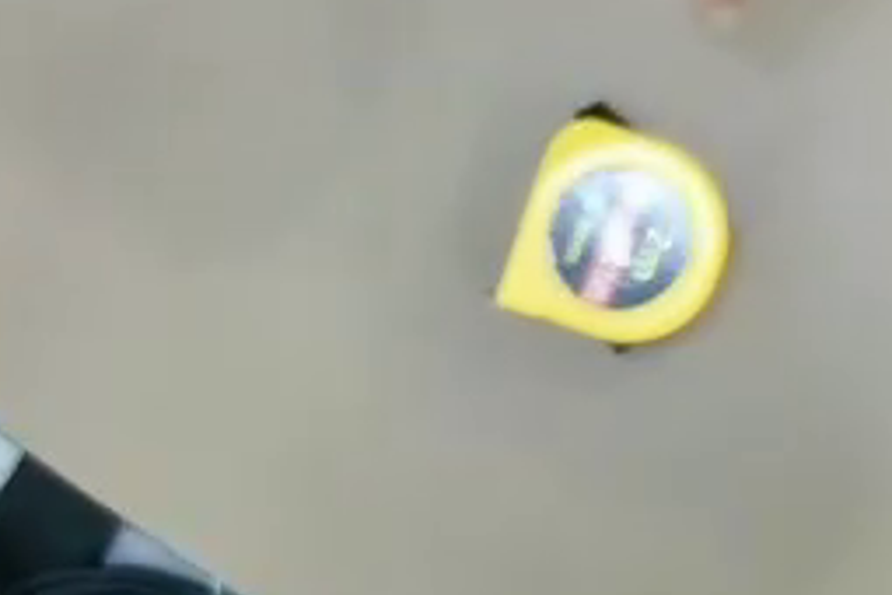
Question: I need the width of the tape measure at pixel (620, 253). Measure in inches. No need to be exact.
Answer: Roughly 2 inches.

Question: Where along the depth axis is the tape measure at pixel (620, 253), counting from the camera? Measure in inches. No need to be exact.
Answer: I'd say 14 inches.

